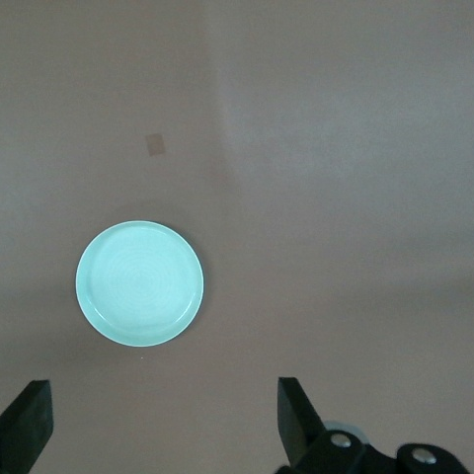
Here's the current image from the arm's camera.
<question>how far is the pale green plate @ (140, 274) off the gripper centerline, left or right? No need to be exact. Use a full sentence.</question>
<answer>The side offset from the fingertips to the pale green plate @ (140, 274) works out to 6cm to the left.</answer>
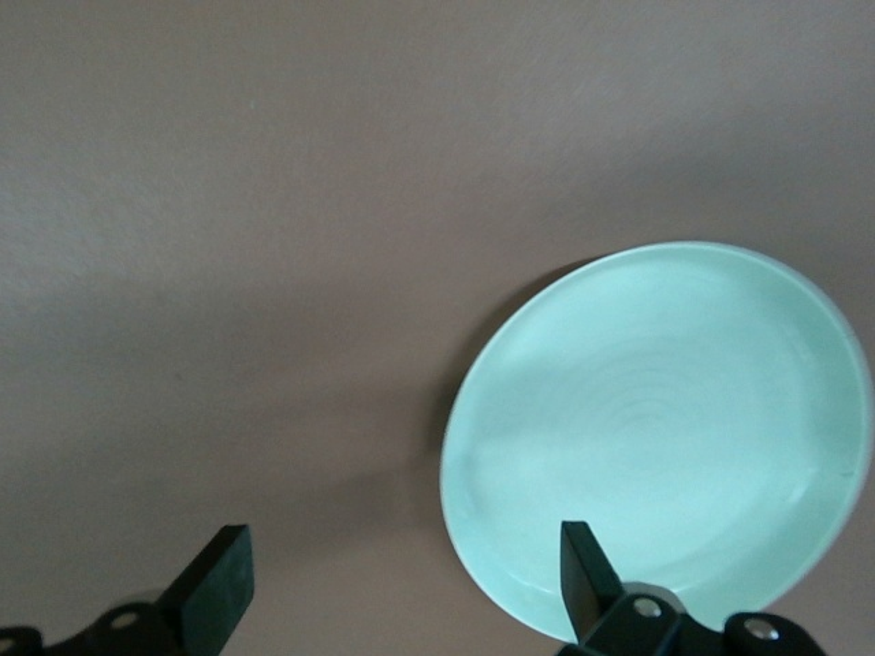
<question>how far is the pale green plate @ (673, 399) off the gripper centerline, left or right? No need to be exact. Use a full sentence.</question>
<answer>The side offset from the fingertips to the pale green plate @ (673, 399) works out to 11cm to the right.</answer>
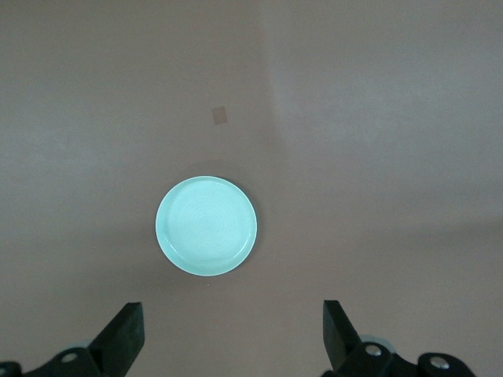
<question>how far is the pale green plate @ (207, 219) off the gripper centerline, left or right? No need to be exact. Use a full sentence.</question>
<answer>The side offset from the fingertips to the pale green plate @ (207, 219) works out to 8cm to the left.</answer>
